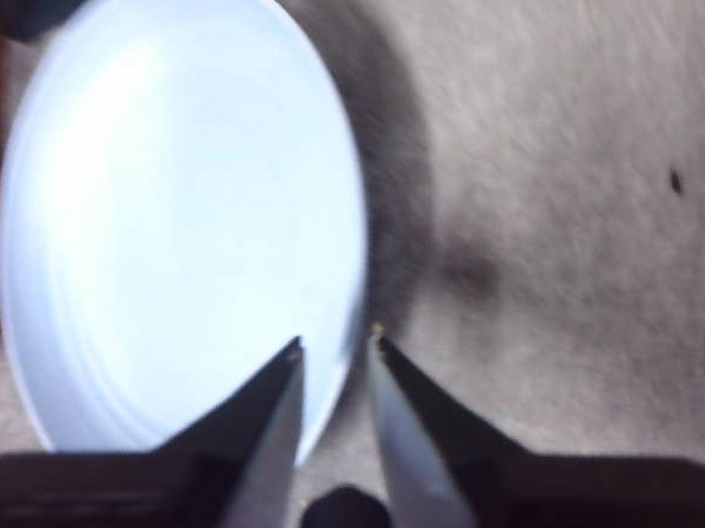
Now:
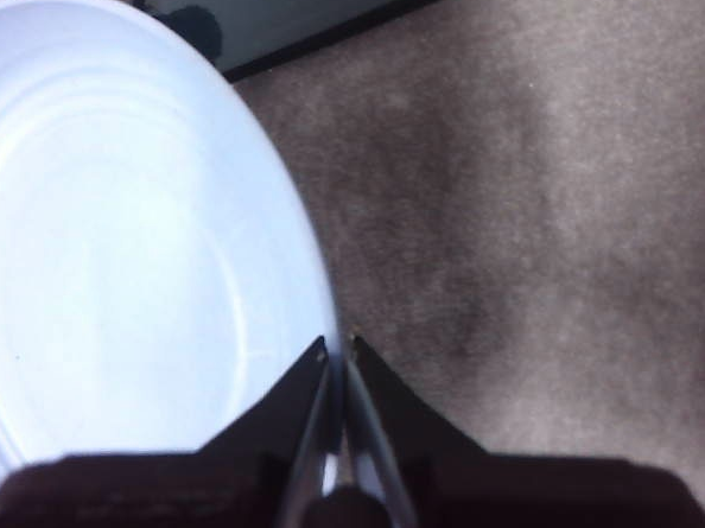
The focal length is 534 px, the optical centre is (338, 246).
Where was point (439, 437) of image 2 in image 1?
on the gripper
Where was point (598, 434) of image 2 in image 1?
[505, 326]
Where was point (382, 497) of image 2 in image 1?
on the gripper
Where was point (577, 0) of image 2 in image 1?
out of view
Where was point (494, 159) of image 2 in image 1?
[391, 51]
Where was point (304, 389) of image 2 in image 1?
on the gripper
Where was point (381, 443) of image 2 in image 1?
on the gripper
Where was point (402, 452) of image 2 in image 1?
on the gripper
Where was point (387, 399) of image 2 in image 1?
on the gripper
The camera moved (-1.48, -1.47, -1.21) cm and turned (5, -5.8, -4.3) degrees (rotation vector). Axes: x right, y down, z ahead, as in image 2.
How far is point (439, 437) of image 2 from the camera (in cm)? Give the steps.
Same point in image 1: it moves with the camera, so can't triangulate
Depth by eye ~ 8.4 cm
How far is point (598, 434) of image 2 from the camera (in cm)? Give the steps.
Same point in image 1: (505, 326)
Lens distortion: small
Without the rotation = (505, 326) rotated by (-5, 5.8, 4.3) degrees = (561, 394)
Parallax in y = 394 - 434 = -40 px
Pixels from centre = 394 - 246 = 148 px
Depth = (focal length * move down - pixels from centre * move ahead) / parallax = (534 * (-1.47) - 148 * (-1.21)) / (-40) = (-784.98 - (-179.08)) / (-40) = -605.9 / (-40) = 15.1 cm
